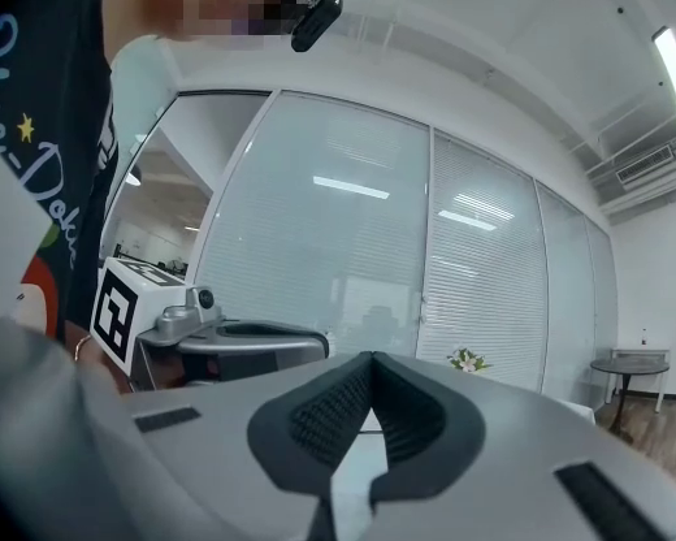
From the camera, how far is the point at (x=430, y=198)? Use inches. 38.7 inches
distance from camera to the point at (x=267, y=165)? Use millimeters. 944 millimeters
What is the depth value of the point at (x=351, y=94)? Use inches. 40.8 inches
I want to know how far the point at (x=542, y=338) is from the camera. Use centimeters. 90.5 centimeters
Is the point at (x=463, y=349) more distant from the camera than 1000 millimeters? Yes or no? No
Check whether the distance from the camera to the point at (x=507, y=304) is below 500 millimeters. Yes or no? No
